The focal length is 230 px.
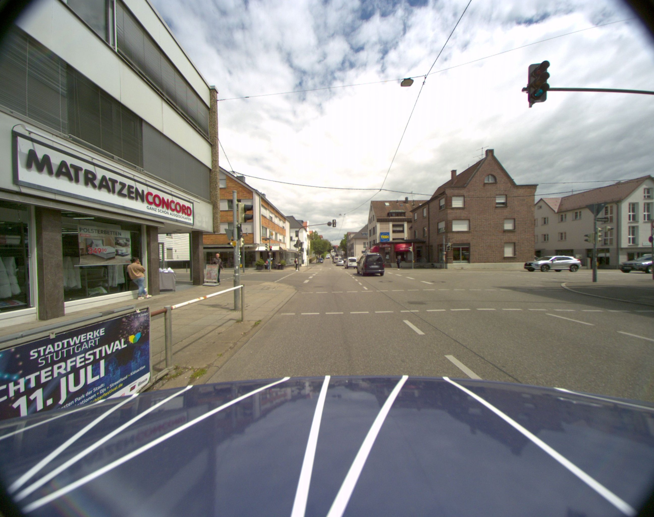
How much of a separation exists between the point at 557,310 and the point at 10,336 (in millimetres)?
13981

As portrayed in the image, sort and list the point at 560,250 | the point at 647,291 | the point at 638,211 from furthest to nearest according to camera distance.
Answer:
the point at 560,250 → the point at 638,211 → the point at 647,291

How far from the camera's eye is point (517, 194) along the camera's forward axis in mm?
27853

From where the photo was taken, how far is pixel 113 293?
9029 mm

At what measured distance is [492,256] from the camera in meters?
28.2

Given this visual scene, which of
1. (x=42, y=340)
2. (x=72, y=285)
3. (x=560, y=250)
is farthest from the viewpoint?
(x=560, y=250)

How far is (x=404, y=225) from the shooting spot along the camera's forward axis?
50623 millimetres

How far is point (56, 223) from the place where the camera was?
581cm

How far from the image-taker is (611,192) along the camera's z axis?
93.0 ft

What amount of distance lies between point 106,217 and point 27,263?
80.0 inches

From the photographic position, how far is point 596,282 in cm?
1348

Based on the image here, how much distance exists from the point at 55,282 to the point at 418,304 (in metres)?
10.3

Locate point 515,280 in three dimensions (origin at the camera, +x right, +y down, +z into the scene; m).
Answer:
(12.71, 1.33, 15.61)

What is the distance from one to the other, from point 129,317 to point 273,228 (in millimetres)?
30218

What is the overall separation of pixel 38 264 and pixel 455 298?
41.3 ft

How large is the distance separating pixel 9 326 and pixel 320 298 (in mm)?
8181

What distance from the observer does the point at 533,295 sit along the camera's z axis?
963 centimetres

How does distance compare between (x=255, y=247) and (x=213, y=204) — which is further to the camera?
(x=255, y=247)

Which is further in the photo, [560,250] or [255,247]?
[560,250]

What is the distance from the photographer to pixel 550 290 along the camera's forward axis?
36.8 ft

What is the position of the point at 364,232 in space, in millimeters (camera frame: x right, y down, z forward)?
(11855, -9349, 74139)

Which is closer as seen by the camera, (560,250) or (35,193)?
(35,193)

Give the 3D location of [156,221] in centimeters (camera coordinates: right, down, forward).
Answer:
(-645, -147, 863)
